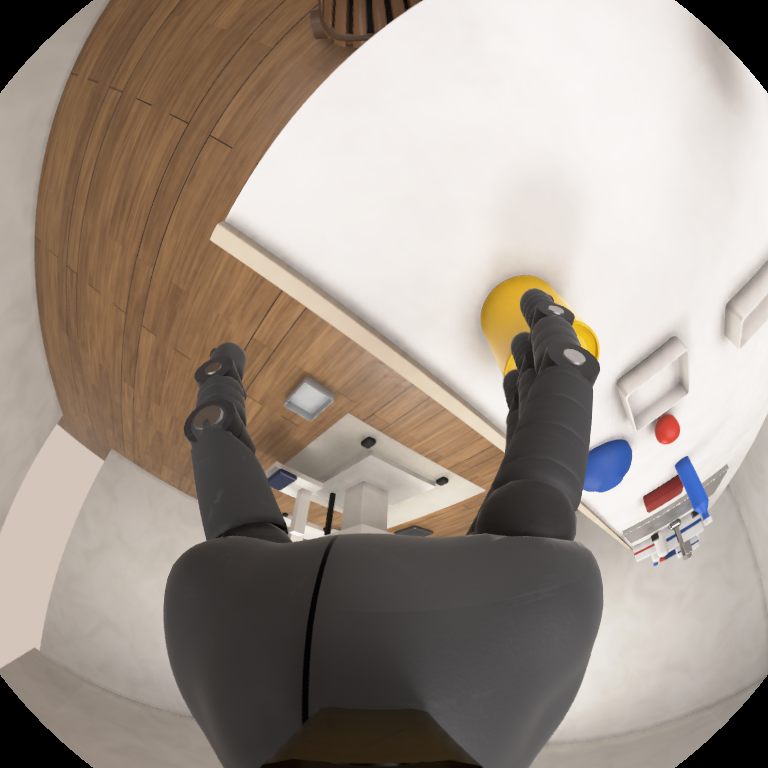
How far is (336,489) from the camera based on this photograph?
2.368 m

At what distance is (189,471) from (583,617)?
11.248 ft

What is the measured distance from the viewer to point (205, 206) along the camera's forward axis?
0.933 metres

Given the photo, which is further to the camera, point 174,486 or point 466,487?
point 174,486

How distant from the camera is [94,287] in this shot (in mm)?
1125

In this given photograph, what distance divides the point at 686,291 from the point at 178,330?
197.6 cm

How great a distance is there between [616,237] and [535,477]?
0.315 m

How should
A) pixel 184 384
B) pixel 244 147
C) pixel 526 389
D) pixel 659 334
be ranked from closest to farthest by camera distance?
pixel 526 389 < pixel 659 334 < pixel 244 147 < pixel 184 384

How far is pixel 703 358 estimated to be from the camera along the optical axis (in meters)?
0.285

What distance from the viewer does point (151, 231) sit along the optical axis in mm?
969

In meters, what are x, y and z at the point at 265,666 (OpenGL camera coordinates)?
(-0.013, -0.031, -0.019)

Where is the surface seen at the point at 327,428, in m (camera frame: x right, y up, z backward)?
(-0.373, -0.294, -1.878)

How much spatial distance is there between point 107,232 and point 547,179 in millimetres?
1934

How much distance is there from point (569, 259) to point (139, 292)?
189.5 centimetres

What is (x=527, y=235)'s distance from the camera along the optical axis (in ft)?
0.728

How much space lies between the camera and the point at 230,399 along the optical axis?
9.9cm

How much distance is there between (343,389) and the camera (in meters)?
1.633

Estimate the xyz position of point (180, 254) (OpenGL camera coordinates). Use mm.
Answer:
(-991, 630, -1073)

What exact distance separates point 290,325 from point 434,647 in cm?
144.9

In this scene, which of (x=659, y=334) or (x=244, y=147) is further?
(x=244, y=147)

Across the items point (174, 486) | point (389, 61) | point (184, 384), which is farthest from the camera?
point (174, 486)

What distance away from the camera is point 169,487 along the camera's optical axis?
290.6cm

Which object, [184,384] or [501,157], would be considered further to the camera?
[184,384]
